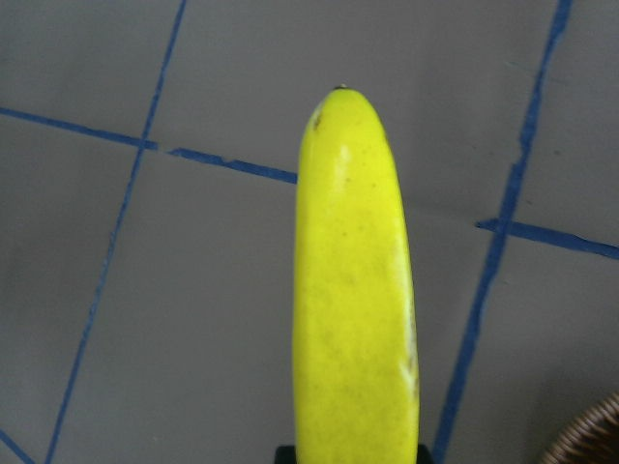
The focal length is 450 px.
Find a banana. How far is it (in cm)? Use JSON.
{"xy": [355, 374], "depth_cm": 12.3}
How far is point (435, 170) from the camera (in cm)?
34.6
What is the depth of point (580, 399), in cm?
28.1
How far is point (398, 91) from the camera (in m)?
0.37
